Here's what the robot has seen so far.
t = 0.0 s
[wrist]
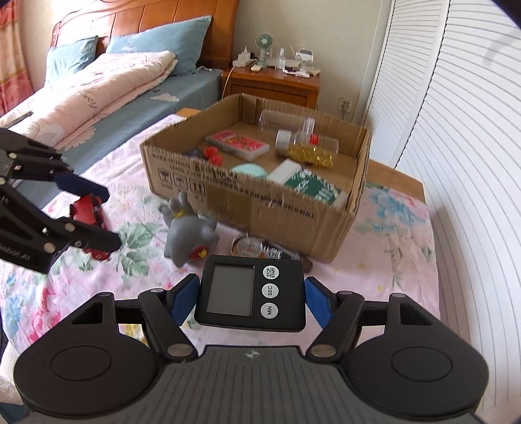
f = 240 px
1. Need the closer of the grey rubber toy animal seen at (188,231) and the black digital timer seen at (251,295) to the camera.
The black digital timer is in front.
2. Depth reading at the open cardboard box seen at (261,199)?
Somewhere near 9.1 inches.
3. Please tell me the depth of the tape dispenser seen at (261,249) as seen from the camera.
Looks like 9.9 inches.
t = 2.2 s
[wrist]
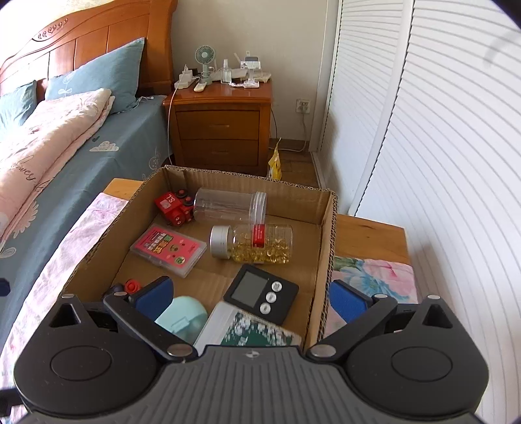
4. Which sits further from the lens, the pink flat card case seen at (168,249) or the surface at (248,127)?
The surface at (248,127) is further.
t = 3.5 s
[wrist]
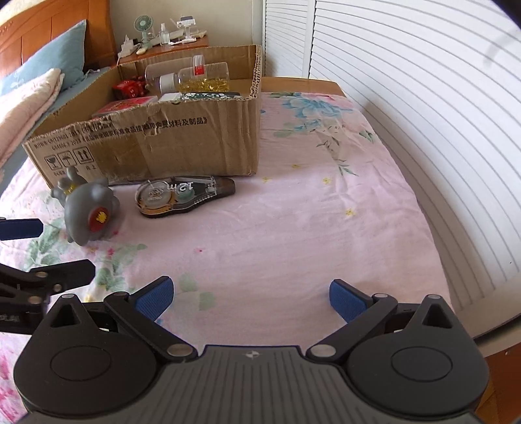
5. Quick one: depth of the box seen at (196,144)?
The box seen at (196,144) sits about 7.1 inches away.
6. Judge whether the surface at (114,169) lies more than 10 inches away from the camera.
no
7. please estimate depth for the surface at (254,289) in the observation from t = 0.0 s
It's 5.4 inches away.
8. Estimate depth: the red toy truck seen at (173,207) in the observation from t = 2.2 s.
About 12.5 inches from the camera.
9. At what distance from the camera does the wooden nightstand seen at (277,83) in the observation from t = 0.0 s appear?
The wooden nightstand seen at (277,83) in the observation from t = 0.0 s sits about 38.9 inches away.
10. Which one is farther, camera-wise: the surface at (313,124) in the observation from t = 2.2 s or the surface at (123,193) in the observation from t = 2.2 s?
That would be the surface at (313,124) in the observation from t = 2.2 s.
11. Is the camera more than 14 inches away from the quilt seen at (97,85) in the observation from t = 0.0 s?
yes
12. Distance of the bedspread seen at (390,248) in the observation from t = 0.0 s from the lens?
Approximately 10.7 inches.
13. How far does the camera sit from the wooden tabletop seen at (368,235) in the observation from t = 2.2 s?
I'd estimate 13.4 inches.
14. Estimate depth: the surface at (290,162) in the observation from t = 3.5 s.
The surface at (290,162) in the observation from t = 3.5 s sits about 8.9 inches away.
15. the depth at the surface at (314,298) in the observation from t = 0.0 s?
Approximately 4.6 inches.
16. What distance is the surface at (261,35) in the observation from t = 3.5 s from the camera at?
It's about 44.0 inches away.
